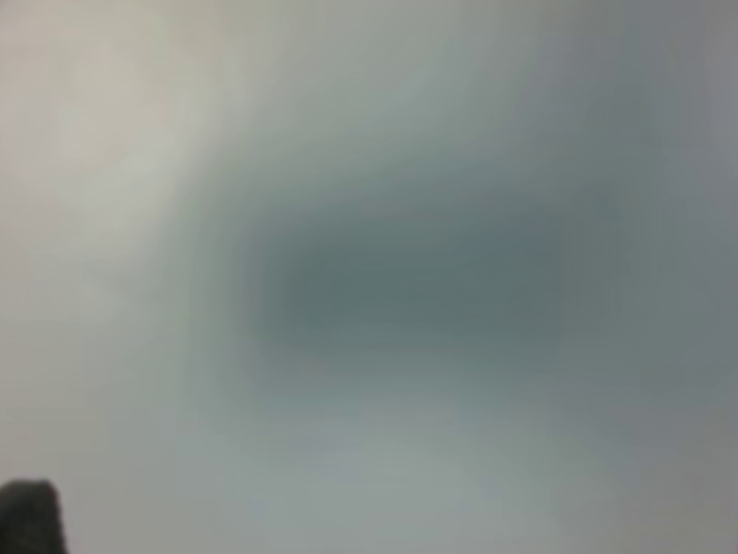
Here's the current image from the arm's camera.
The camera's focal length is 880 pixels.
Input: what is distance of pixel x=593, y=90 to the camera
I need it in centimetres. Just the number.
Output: 19.7
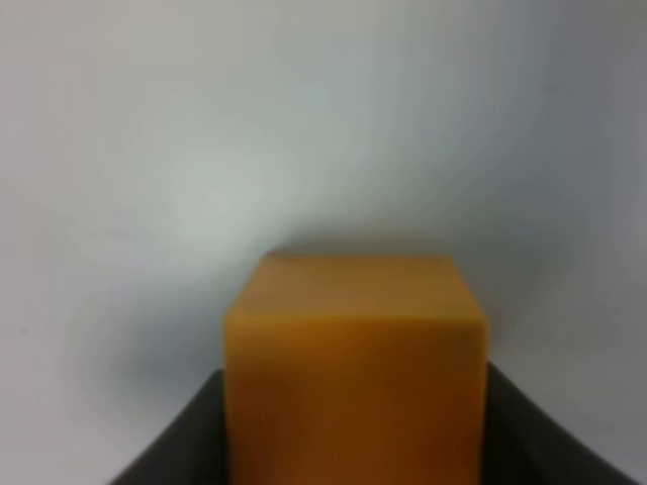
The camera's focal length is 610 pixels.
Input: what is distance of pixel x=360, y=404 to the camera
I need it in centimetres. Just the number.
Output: 10.2
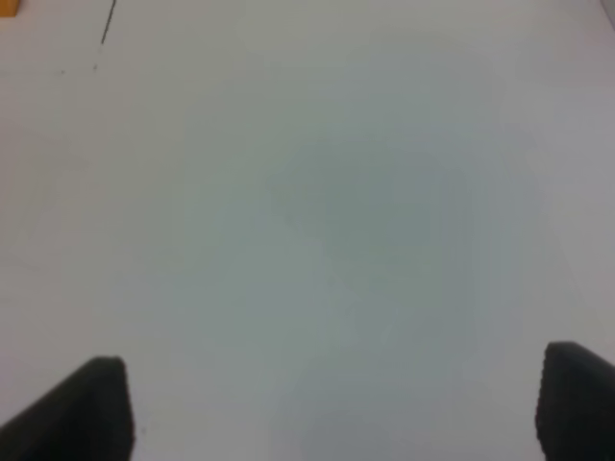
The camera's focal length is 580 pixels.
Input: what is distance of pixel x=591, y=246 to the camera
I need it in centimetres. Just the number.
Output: 40.7
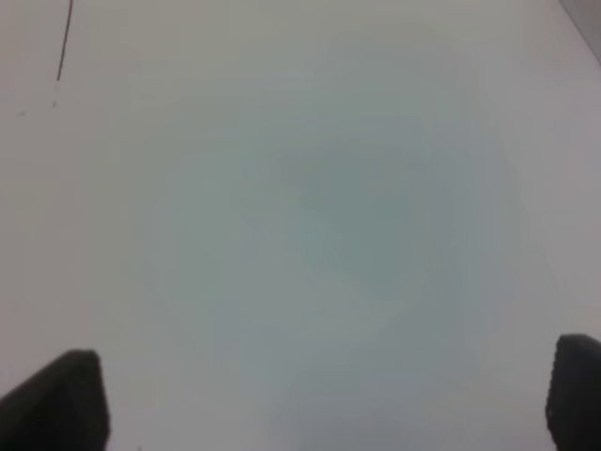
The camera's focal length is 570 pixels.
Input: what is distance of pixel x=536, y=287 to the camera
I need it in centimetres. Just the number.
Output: 37.0
